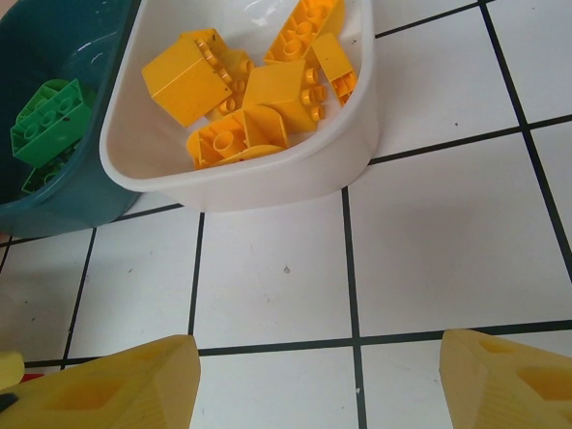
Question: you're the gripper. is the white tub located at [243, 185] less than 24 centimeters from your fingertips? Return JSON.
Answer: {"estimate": true}

